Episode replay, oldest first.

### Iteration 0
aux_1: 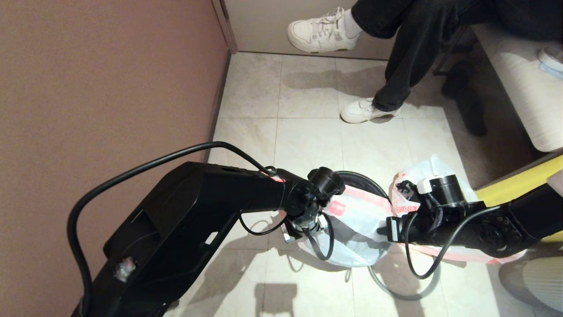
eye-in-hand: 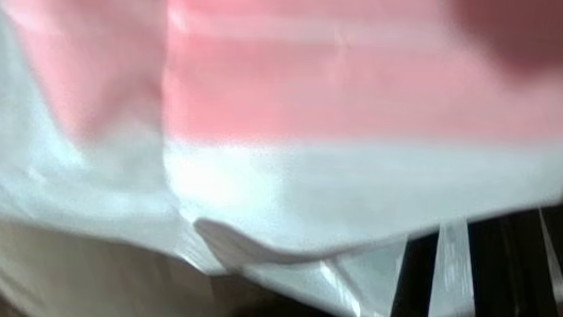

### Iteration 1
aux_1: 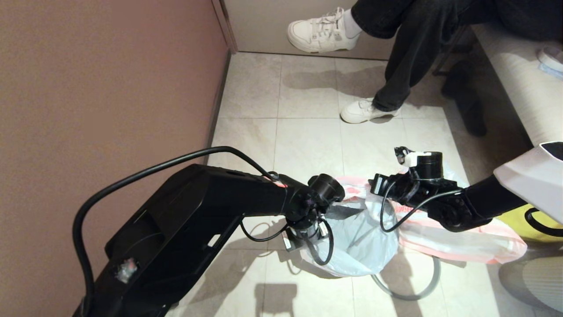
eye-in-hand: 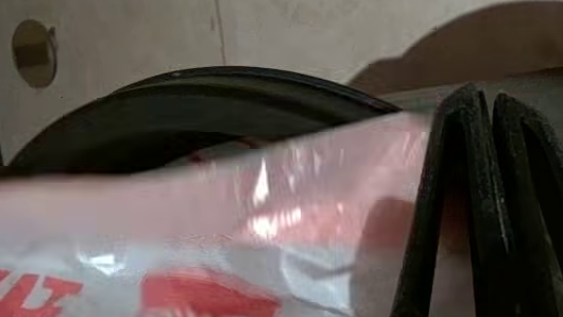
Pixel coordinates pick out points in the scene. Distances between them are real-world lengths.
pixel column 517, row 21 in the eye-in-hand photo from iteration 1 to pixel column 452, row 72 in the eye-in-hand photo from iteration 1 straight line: 5 cm
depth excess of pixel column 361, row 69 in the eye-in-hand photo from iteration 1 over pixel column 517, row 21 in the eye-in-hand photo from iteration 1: 7 cm
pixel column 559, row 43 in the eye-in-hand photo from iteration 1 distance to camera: 35 cm
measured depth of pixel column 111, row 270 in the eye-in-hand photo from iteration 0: 91 cm
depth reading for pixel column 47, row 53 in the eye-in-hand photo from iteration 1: 64 cm
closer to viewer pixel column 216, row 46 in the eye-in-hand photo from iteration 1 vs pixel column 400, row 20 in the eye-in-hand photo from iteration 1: Pixel column 400, row 20 in the eye-in-hand photo from iteration 1
